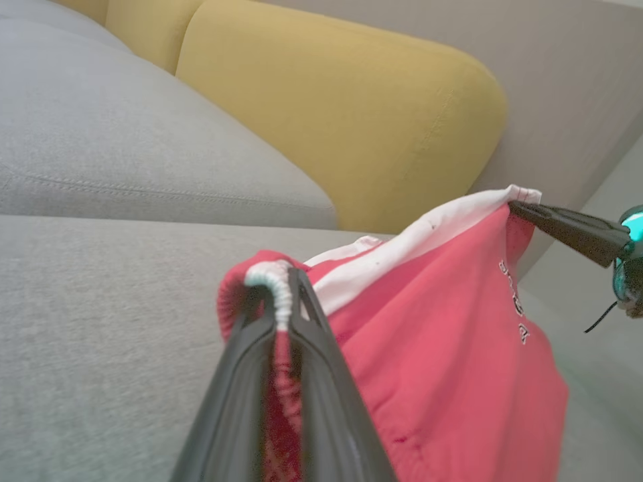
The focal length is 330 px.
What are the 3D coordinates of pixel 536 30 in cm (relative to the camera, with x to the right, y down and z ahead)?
(47.0, -46.3, 76.9)

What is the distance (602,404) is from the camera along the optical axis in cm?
29.7

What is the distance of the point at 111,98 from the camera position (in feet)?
1.574

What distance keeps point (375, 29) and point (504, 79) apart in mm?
324

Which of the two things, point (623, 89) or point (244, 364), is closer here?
point (244, 364)

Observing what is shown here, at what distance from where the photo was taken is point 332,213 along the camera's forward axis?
0.647 metres

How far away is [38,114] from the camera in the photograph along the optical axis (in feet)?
1.163

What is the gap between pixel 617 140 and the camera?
684 millimetres

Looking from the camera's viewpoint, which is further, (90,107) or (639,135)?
(639,135)

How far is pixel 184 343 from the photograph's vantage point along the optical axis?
14.1cm

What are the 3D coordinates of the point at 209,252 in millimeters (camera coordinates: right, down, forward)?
(-80, 8, 226)

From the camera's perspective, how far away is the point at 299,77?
0.805m

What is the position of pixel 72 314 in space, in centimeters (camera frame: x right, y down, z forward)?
(-10.9, 3.2, 12.9)

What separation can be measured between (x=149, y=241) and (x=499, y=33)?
942 millimetres

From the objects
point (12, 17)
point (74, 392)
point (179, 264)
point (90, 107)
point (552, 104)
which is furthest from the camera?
point (12, 17)

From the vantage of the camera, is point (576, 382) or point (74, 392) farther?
point (576, 382)

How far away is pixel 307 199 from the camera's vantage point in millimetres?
581

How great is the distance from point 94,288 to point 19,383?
0.197ft

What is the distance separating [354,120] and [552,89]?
0.431 meters

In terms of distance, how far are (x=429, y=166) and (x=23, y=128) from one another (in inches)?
24.68

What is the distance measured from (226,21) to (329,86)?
0.583 metres

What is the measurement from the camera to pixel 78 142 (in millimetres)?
341

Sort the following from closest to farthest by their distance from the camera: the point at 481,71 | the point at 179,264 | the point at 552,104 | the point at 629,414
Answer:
the point at 179,264 → the point at 629,414 → the point at 481,71 → the point at 552,104
